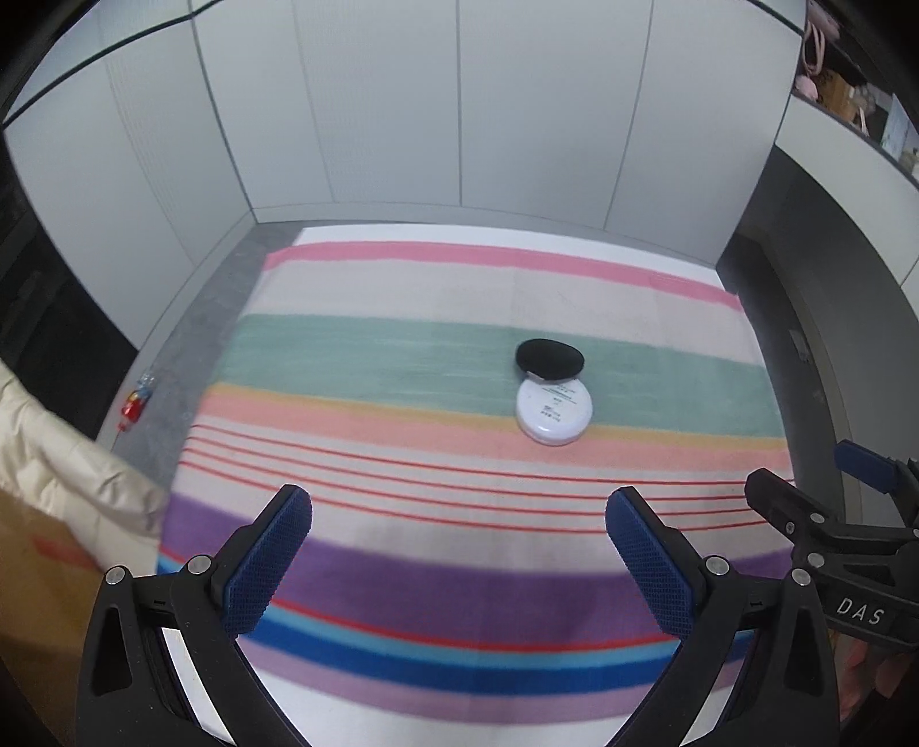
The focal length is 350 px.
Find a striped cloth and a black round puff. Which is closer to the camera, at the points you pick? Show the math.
Striped cloth: at (402, 357), depth ≈ 28.8 cm
Black round puff: at (549, 359), depth ≈ 26.0 cm
Depths: 26.0 < 28.8
Closer: black round puff
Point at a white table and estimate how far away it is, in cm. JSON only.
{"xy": [345, 233], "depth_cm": 38.3}
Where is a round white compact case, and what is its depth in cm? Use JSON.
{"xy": [553, 412], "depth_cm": 24.2}
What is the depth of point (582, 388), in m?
0.252
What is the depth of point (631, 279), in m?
0.339
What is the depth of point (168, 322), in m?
0.910
